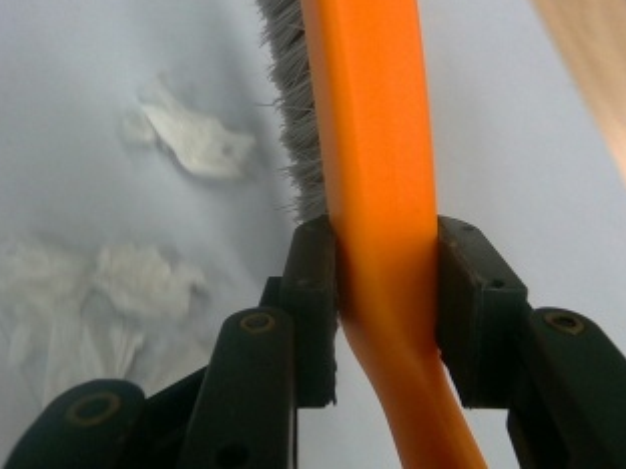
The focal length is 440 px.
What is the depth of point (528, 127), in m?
0.234
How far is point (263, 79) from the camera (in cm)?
20.3
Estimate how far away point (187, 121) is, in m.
0.192
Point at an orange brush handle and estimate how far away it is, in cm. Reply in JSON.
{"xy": [364, 45], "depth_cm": 8.5}
